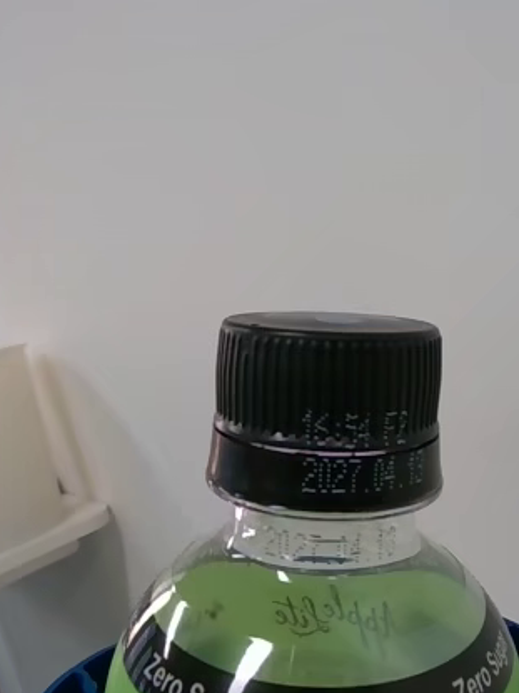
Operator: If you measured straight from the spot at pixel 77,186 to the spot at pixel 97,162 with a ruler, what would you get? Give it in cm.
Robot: Roughly 5.2 centimeters in a straight line.
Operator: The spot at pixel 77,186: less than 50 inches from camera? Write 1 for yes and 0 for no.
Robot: 1
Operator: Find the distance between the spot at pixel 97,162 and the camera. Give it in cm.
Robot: I'd estimate 62.1 centimeters.
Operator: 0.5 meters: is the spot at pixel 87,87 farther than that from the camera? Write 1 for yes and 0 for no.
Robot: 1
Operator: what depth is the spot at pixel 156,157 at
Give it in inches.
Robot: About 21.6 inches.
